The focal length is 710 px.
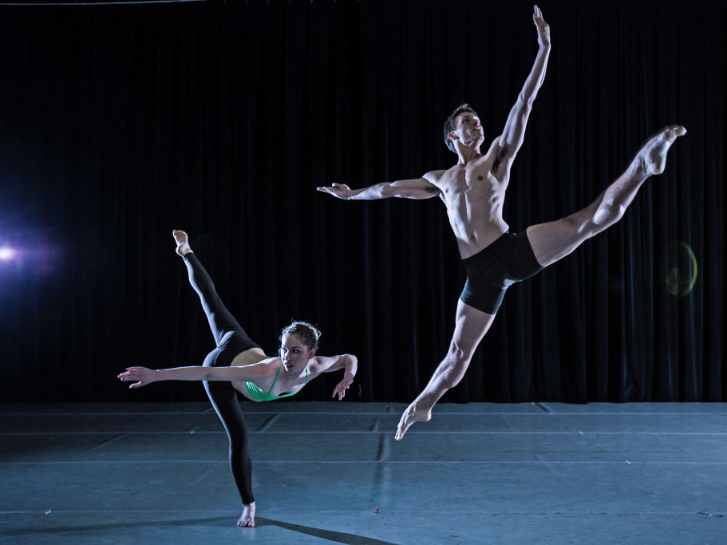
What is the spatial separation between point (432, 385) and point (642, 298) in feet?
22.0

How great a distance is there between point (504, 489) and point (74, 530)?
9.49 ft

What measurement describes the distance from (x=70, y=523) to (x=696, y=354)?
7411 millimetres

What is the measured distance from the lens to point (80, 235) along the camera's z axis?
9.48m

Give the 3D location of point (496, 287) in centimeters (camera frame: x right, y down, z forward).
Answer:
(52, 6, 277)

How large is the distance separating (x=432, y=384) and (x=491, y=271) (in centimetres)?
58

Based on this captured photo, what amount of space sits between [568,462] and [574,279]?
350 cm

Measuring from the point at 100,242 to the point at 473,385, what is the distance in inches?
206

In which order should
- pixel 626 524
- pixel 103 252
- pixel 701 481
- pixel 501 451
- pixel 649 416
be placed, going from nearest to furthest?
1. pixel 626 524
2. pixel 701 481
3. pixel 501 451
4. pixel 649 416
5. pixel 103 252

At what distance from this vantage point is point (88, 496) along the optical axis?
5.07 m

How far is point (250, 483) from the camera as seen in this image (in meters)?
4.56

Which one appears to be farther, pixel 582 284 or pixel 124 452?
pixel 582 284

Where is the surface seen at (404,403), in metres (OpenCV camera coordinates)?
(0.51, 1.65, 8.90)

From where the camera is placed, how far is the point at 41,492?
5175mm

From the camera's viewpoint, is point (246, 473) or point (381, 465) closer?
point (246, 473)

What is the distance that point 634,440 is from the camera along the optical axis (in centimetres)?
662

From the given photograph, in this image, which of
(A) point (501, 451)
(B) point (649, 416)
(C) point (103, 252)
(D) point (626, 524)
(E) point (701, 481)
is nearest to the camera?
(D) point (626, 524)

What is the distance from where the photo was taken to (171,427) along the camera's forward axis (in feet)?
24.5

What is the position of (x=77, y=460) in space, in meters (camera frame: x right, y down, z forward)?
(-2.43, 1.60, 6.07)

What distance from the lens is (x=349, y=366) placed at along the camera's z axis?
12.4 feet

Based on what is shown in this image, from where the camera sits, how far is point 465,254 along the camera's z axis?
9.35 feet

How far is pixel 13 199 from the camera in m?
9.55
